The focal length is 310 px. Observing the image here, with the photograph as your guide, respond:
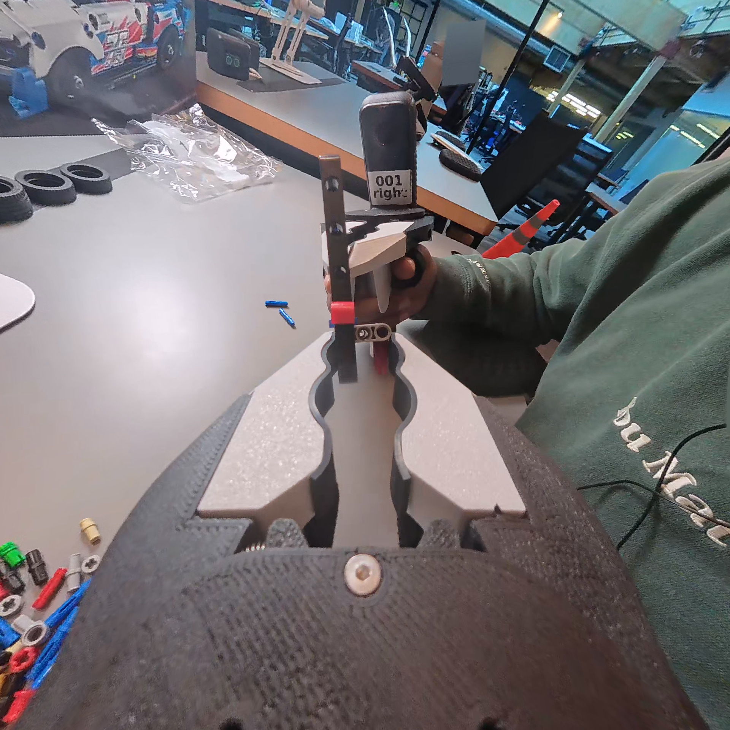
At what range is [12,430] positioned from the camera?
18.1 cm

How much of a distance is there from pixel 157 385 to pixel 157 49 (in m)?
0.532

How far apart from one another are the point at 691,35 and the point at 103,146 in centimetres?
730.7

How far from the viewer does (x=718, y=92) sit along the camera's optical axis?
417.4 centimetres

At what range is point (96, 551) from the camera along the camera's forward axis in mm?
160

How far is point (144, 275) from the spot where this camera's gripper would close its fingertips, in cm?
26.5

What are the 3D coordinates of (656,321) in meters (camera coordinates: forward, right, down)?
(0.237, 0.225, -0.034)

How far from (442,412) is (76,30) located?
1.990 feet

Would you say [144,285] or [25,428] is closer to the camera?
[25,428]

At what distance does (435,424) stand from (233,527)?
0.177 feet

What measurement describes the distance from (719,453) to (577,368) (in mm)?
122

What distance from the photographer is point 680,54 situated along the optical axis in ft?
14.168

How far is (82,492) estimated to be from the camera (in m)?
0.174

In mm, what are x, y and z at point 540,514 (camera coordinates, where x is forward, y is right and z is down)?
(63, 36, 31)

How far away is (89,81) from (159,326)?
39.6 centimetres

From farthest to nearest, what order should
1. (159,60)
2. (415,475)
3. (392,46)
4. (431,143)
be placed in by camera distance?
(392,46) > (431,143) > (159,60) > (415,475)

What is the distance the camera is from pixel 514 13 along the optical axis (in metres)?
4.110

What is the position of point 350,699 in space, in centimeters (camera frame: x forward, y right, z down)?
(3.8, -0.2, 4.2)

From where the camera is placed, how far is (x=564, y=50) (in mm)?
4665

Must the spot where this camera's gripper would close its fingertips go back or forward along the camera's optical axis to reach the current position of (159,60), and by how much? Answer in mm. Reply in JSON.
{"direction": "forward", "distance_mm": 295}

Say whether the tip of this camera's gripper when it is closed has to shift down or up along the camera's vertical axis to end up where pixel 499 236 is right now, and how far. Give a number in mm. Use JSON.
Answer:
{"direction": "up", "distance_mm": 1376}

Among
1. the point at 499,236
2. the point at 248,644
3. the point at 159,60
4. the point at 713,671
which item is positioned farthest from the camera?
the point at 499,236

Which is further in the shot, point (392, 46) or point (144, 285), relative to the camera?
point (392, 46)

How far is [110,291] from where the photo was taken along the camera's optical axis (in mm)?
270

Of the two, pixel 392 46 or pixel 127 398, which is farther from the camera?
pixel 392 46

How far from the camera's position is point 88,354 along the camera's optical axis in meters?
0.227

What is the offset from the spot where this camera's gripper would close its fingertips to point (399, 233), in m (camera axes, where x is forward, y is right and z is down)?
(0.053, 0.023, -0.074)
